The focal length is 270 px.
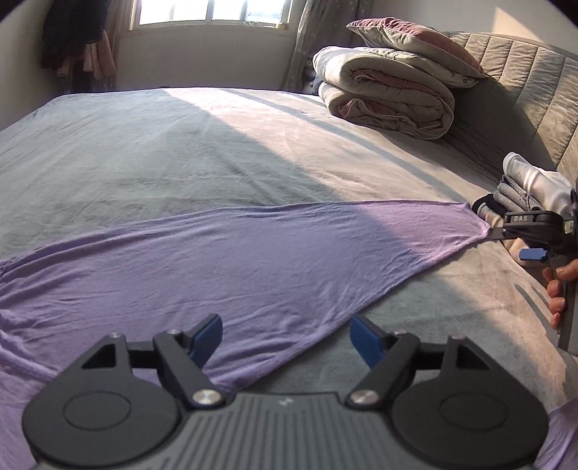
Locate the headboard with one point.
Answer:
(524, 90)

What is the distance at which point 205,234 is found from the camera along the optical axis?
0.846ft

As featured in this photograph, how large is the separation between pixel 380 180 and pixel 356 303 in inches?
11.98

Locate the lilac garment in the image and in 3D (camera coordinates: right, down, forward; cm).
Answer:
[216, 253], at (-6.2, -0.1, 24.1)

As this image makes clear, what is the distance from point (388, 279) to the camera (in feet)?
0.825

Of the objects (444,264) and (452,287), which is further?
(444,264)

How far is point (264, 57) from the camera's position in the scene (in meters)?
1.826

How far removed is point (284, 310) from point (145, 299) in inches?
4.29

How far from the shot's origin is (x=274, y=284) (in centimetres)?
22.5

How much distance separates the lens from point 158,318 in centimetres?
17.8

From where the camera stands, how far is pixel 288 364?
0.172 meters

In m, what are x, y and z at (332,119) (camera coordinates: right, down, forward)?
(0.156, -0.442, 0.794)

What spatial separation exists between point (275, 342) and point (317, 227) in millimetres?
155

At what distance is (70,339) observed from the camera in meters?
0.144

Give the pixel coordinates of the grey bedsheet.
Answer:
(144, 145)

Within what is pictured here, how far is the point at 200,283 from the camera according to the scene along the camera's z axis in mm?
211

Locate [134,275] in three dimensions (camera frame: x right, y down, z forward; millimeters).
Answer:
(-127, 17, 203)

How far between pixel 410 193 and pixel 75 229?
1.634 feet

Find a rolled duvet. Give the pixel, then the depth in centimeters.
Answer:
(387, 105), 81.6 centimeters

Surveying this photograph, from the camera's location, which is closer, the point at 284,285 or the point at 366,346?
the point at 366,346
